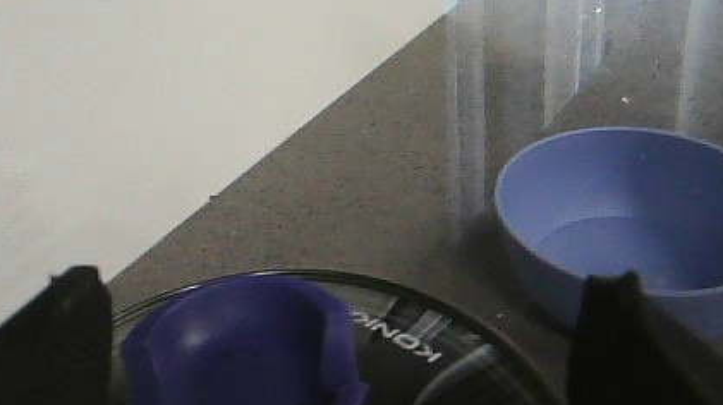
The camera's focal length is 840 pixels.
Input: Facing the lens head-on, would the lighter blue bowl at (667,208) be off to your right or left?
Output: left
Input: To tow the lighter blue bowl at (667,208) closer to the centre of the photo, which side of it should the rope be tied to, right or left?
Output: left
